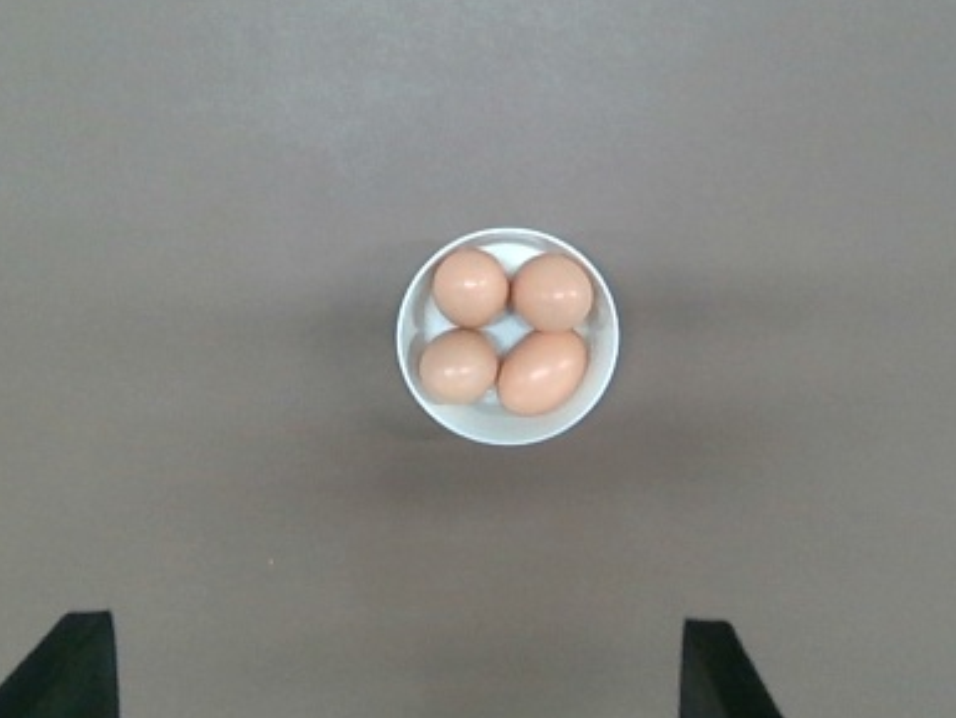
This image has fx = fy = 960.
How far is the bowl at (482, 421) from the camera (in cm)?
52.6
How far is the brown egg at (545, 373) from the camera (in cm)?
52.6
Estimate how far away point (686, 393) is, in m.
0.569
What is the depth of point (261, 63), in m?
0.542
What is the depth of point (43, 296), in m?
0.564
